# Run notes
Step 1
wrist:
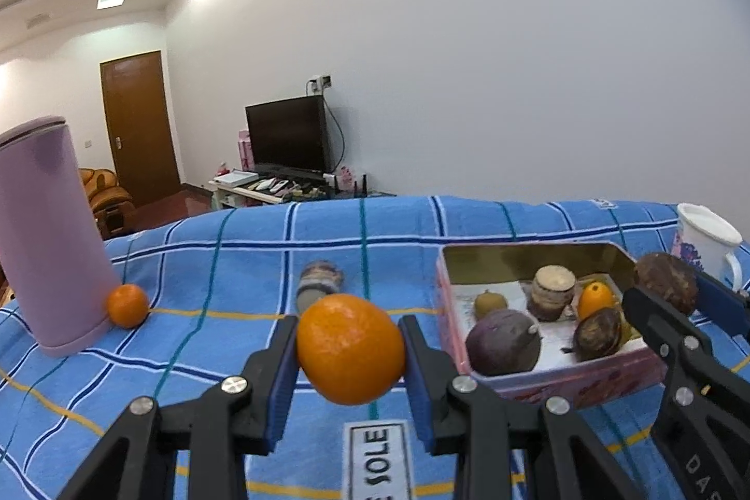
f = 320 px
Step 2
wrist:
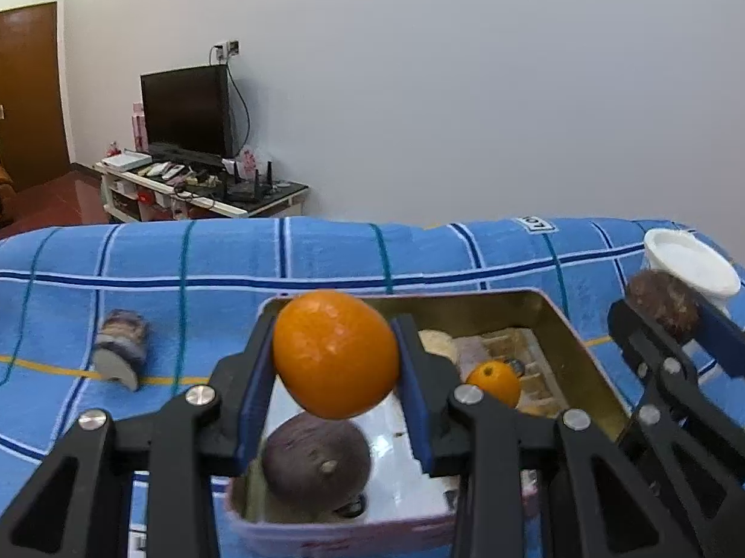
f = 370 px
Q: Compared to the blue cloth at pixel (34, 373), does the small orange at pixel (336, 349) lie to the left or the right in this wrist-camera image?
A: Right
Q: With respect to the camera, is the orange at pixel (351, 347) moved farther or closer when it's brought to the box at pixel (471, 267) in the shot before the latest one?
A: Farther
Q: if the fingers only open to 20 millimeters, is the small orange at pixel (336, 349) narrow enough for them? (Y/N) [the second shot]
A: N
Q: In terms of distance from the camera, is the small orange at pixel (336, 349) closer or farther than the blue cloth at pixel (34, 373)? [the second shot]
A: Closer
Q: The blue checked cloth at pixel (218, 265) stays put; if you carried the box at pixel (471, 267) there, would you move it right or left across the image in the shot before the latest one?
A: Left
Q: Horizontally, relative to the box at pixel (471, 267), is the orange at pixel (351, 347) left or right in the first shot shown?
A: Left
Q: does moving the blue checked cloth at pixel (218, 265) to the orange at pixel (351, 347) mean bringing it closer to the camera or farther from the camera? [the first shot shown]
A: Closer
